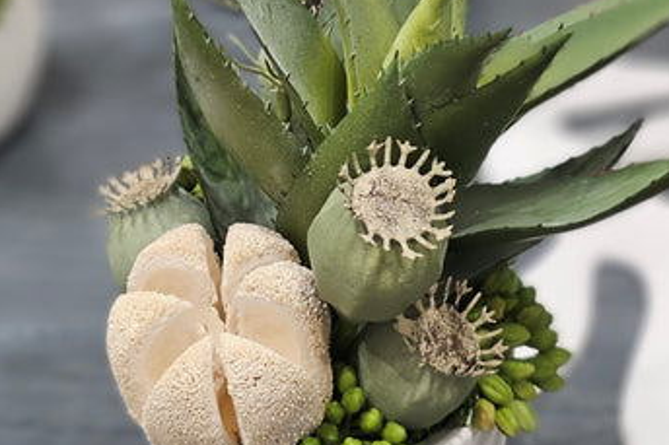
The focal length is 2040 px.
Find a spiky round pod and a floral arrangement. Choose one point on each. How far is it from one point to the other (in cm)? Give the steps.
Spiky round pod: pixel (382, 234), depth ~ 51.8 cm
Floral arrangement: pixel (333, 96), depth ~ 58.3 cm
Offset across the image ~ 3.3 cm
Depth offset = 58.3 - 51.8 = 6.5 cm
Straight-line distance = sqrt(offset across the image**2 + depth offset**2) = sqrt(3.3**2 + 6.5**2) = 7.3 cm
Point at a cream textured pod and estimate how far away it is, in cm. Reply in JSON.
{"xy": [222, 346], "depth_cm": 52.9}
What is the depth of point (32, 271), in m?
0.762
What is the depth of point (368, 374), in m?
0.550
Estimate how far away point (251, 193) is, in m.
0.583
